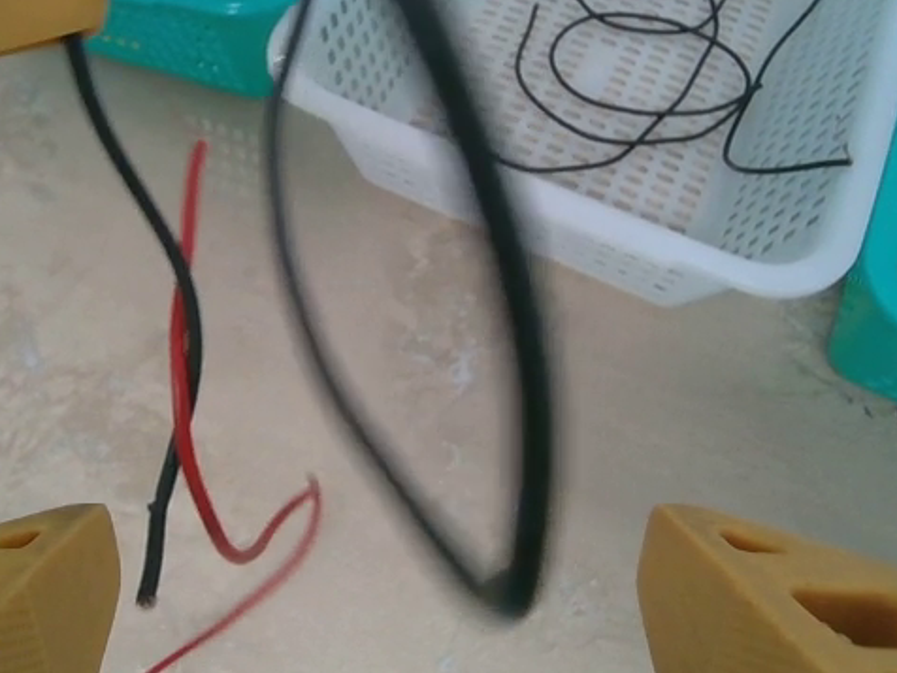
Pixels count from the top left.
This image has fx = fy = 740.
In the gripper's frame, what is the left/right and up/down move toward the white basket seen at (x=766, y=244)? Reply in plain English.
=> You'd move 6.9 inches right and 2.7 inches down.
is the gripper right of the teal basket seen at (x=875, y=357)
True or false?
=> False.
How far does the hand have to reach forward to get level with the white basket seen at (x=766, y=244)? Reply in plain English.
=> That'd be 9.5 inches.
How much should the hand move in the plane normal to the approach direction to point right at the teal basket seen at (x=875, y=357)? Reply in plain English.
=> The gripper should go 8.7 inches right and 4.3 inches down.
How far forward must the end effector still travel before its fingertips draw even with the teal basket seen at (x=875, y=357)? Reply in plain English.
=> Approximately 8.3 inches.
